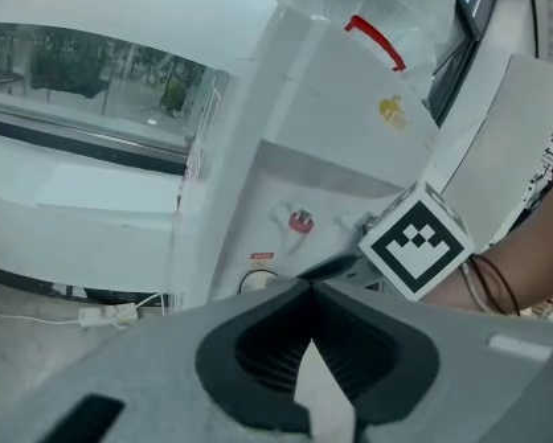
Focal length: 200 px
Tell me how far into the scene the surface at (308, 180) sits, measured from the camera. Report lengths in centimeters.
about 22.9 centimeters
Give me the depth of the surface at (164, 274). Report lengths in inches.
about 23.7 inches
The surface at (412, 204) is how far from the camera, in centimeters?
about 11.8 centimeters
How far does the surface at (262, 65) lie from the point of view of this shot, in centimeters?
about 10.9 centimeters
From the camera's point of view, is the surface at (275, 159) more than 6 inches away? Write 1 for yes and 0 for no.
1
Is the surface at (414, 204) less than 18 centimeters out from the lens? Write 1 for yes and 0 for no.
1
